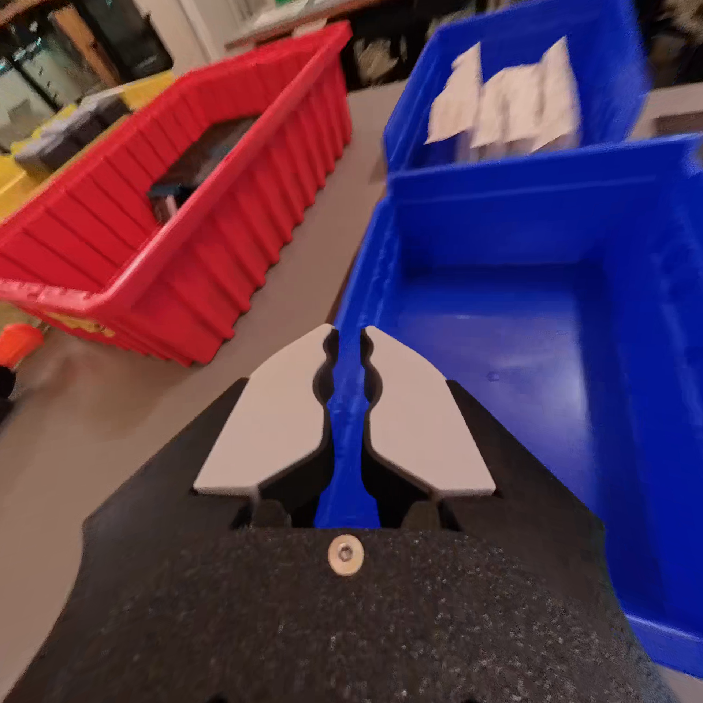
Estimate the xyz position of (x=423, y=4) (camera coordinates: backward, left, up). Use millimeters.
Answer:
(-1123, -274, 1323)

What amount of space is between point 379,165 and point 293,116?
0.112m

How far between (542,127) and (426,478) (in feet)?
1.274

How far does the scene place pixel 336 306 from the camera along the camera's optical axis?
0.267 m

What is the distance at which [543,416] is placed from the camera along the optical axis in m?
0.228

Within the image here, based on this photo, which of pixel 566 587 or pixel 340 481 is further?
pixel 340 481

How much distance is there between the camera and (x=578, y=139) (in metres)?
0.355

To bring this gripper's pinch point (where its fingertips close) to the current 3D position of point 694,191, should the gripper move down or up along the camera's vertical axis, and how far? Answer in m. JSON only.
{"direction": "up", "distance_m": 0.091}

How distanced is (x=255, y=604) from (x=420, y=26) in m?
1.821

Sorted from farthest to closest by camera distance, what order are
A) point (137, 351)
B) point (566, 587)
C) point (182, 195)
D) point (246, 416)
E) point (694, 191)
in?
point (182, 195) → point (137, 351) → point (694, 191) → point (246, 416) → point (566, 587)

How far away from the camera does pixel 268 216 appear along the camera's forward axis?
0.968 ft

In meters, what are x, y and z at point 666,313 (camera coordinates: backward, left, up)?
(-0.194, -0.207, 0.025)

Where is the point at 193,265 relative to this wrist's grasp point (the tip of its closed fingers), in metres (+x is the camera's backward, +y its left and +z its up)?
(-0.086, 0.122, 0.057)

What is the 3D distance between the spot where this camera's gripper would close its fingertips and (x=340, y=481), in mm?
106

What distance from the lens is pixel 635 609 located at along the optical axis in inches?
6.49

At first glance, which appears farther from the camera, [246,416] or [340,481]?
[340,481]

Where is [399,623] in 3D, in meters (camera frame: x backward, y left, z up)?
(-0.042, -0.007, -0.039)

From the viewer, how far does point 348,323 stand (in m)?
0.203

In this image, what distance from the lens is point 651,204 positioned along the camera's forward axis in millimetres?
221

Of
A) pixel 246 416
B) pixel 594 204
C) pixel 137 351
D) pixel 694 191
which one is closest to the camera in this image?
pixel 246 416

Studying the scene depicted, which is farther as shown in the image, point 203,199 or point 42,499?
point 42,499

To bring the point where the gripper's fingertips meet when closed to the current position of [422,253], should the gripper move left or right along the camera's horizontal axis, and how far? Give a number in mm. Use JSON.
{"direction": "right", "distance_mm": 77}

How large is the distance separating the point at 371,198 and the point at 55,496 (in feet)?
1.310

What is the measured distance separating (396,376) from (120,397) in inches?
11.63

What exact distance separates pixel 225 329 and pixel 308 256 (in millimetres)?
112

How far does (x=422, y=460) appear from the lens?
69 millimetres

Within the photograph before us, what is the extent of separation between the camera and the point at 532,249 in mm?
285
